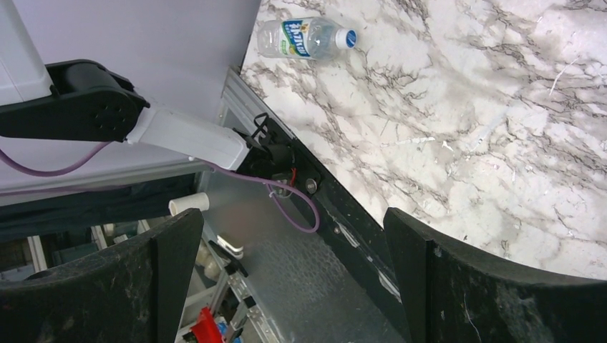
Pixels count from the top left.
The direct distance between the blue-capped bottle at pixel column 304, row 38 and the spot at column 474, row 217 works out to 36.4 cm.
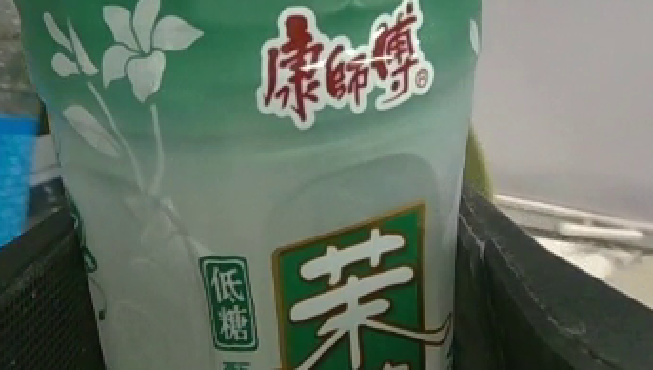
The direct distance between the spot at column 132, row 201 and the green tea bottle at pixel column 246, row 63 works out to 2.4 cm.
